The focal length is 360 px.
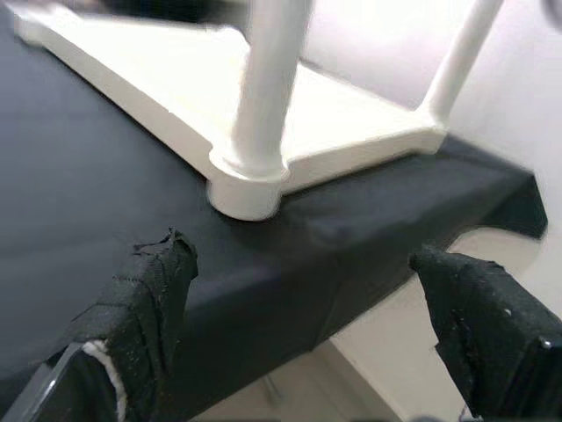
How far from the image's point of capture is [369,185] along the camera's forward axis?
0.33m

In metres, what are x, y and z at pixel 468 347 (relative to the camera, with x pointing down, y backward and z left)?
(0.030, -0.078, -0.040)

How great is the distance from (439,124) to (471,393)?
472 millimetres

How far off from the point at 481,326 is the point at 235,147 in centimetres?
19.5

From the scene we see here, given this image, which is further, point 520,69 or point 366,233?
point 520,69

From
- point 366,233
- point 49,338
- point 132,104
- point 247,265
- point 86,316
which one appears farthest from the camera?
point 132,104

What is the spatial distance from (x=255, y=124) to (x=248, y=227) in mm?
68

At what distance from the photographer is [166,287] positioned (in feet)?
0.27

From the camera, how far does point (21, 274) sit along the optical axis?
162mm

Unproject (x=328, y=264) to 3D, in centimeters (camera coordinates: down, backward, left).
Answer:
(3.5, -23.7, -2.8)

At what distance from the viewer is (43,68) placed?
38.7cm

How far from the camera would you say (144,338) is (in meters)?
0.07

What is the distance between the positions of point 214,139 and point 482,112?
0.51m

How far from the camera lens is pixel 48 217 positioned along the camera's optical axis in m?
0.20

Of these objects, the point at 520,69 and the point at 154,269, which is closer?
the point at 154,269

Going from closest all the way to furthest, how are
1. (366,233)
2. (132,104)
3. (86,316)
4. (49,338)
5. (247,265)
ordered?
(86,316)
(49,338)
(247,265)
(366,233)
(132,104)

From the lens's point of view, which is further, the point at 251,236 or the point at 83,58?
the point at 83,58

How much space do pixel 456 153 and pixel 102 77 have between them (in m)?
0.44

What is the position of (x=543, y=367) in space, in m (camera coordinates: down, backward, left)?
(0.027, -0.061, -0.044)

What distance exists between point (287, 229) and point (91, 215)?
12.0cm

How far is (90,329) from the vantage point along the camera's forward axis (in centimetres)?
6.0

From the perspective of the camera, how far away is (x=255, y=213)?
0.783 ft

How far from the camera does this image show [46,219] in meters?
0.20
